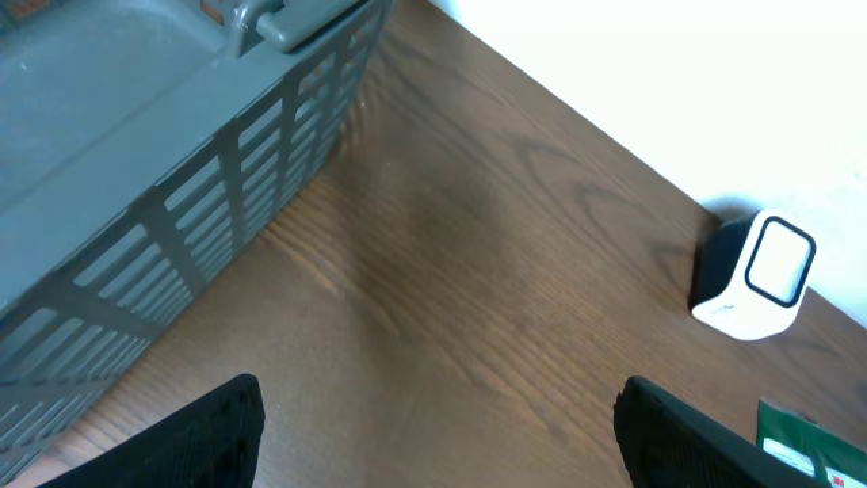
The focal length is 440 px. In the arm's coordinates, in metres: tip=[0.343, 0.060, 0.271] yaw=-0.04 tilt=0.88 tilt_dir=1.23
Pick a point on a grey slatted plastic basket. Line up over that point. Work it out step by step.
Grey slatted plastic basket: pixel (157, 156)
Going straight down, the gripper lands at: (313, 408)
Error right in the image: about -0.068 m
Error up in the image: about 0.056 m
Image right, in the arm's axes = (cos(yaw), sin(yaw)) = (cos(-0.04), sin(-0.04)) = (0.999, -0.040)
Image up, in the arm's axes = (-sin(yaw), cos(yaw)) = (0.040, 0.999)
Move = error right * image right + error up * image up = -0.068 * (0.999, -0.040) + 0.056 * (0.040, 0.999) = (-0.066, 0.059) m
Goal = tip + move = (0.343, 0.060) + (-0.066, 0.059) = (0.277, 0.119) m
Length of the move = sqrt((-0.066)^2 + 0.059^2) = 0.089 m
Lined up to begin with (within 0.02 m)? 0.089 >= 0.02, so no
